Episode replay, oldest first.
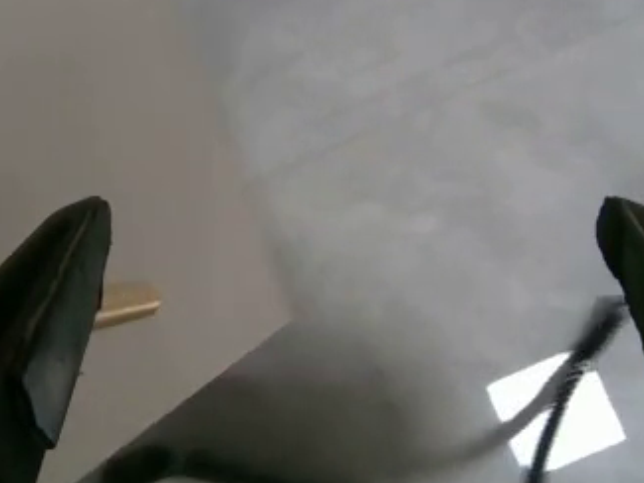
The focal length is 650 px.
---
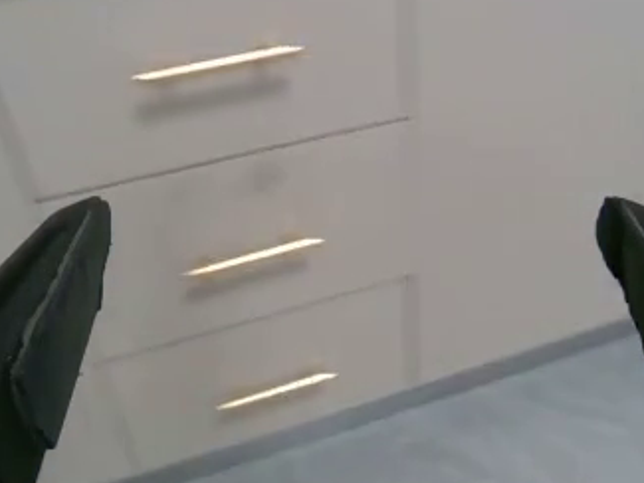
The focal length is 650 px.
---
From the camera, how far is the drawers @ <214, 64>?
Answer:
about 58.9 cm
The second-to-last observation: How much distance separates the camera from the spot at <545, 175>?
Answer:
about 71.4 cm
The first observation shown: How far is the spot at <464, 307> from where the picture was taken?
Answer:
about 72.0 cm
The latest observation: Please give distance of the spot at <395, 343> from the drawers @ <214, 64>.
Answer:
about 48.6 cm
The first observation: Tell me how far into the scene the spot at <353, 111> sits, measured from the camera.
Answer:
about 73.4 cm
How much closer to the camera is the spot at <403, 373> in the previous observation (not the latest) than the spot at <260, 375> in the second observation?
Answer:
12.3 cm
